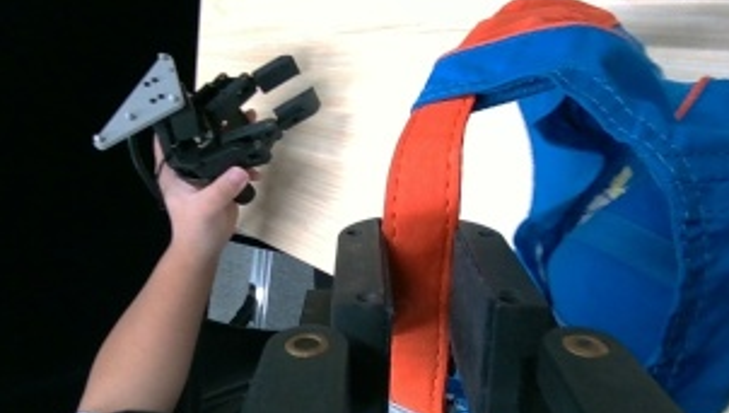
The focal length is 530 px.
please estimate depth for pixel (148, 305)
The depth is 49.9 cm.
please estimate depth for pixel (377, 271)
The depth is 8.7 cm.
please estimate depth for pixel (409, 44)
The depth is 41.8 cm.
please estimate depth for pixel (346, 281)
The depth is 8.5 cm.
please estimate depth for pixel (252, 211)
The depth is 57.3 cm.
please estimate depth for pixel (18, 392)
The depth is 111.8 cm.
